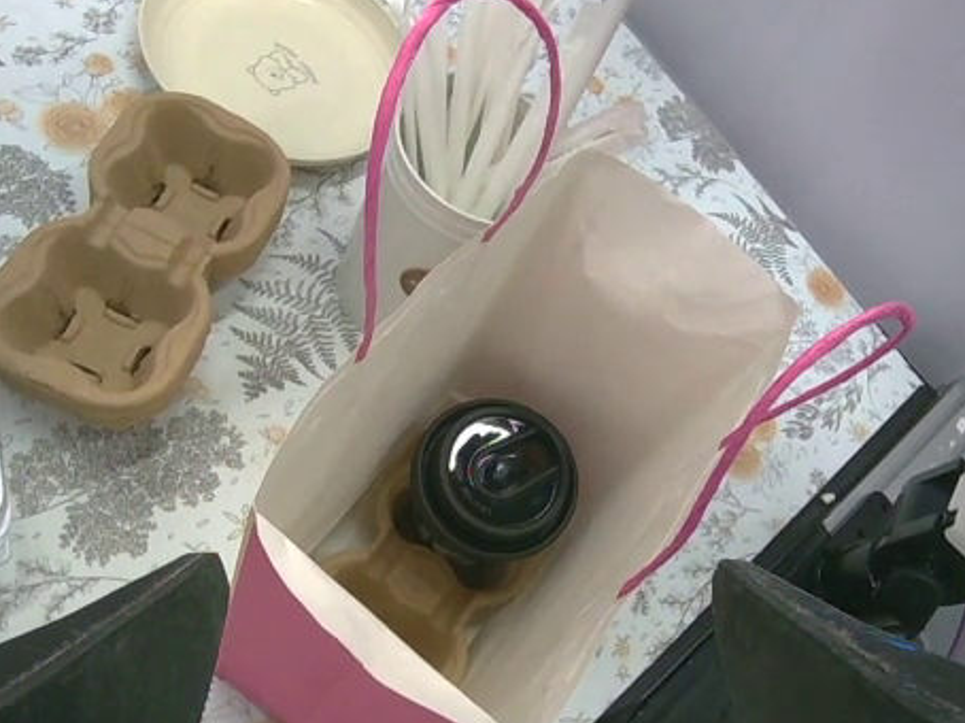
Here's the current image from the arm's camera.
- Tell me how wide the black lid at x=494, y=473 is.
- 86 mm.
